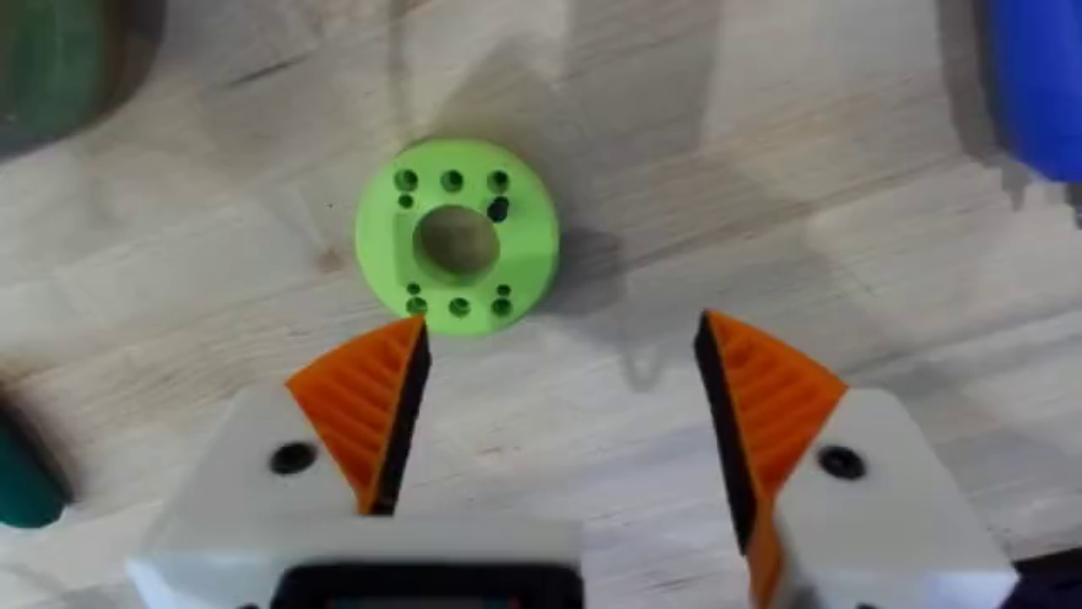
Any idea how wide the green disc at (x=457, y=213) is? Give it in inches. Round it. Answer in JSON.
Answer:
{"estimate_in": 3}
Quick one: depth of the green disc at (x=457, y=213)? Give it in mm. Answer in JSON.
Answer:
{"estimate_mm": 278}
